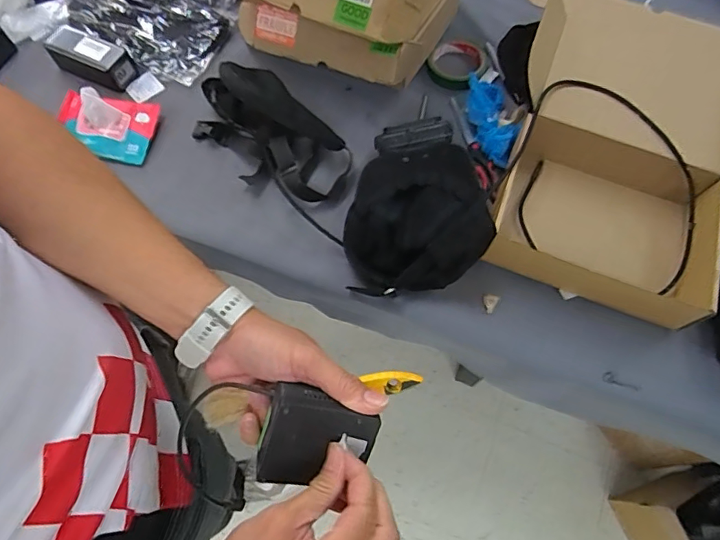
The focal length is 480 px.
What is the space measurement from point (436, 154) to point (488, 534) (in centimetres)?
95.8

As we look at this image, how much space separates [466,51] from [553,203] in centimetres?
29.5

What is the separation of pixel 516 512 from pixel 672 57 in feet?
3.355

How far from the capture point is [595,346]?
603 millimetres

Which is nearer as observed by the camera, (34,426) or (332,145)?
(34,426)

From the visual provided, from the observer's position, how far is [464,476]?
48.19 inches

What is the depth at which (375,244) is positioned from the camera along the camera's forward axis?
62.9 centimetres

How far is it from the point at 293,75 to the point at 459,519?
1060mm

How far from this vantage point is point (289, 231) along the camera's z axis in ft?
2.160

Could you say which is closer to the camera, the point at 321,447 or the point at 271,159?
the point at 321,447

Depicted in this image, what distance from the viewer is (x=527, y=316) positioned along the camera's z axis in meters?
0.620

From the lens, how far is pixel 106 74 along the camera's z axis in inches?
29.38

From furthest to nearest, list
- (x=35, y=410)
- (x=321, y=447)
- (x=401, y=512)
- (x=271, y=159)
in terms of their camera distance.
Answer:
(x=401, y=512) → (x=271, y=159) → (x=321, y=447) → (x=35, y=410)

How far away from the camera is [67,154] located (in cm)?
33.9

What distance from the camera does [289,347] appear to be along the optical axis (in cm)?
34.9

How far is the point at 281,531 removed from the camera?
0.305 m

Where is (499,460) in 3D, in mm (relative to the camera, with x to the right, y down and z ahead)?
(355, 484, 1231)

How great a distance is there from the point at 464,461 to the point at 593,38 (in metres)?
0.984

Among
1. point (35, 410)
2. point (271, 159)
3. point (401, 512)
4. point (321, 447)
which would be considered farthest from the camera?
point (401, 512)

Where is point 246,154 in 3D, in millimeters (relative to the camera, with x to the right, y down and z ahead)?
(-167, -169, 713)

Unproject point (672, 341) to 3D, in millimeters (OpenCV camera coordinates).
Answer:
(388, 88, 601)

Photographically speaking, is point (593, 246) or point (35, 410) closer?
point (35, 410)

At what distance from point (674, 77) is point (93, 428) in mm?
952
